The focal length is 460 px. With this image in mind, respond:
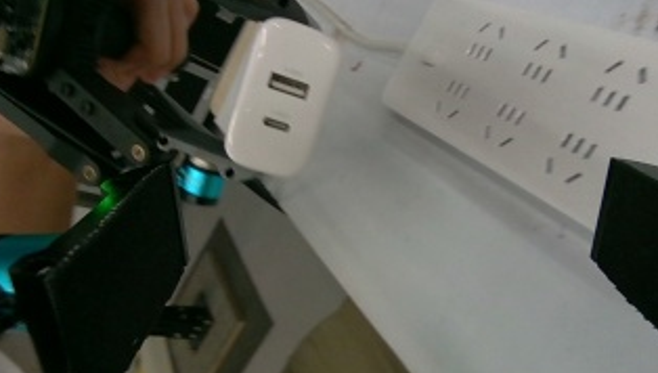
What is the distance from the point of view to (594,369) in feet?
0.681

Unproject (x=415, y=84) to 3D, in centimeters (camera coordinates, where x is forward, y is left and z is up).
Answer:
(29.7, -5.7, 6.7)

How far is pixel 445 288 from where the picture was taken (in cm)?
27.7

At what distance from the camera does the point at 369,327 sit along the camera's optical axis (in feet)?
1.579

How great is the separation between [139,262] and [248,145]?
66mm

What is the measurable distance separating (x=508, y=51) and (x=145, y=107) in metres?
0.193

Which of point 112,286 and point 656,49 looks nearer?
point 112,286

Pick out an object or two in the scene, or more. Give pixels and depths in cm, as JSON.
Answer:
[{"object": "power strip", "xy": [571, 107], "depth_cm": 21.8}]

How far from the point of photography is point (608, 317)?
208 mm

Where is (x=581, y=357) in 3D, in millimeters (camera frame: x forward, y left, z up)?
(213, -120, -81)

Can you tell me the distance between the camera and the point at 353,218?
0.351m

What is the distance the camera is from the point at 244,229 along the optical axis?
1.766 meters

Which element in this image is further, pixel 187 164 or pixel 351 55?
pixel 351 55

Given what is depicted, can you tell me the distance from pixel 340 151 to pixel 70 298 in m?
0.327

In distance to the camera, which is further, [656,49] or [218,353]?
[218,353]

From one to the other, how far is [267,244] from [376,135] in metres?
1.315

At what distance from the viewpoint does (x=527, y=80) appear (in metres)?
0.239

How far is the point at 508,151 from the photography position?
23.8 centimetres
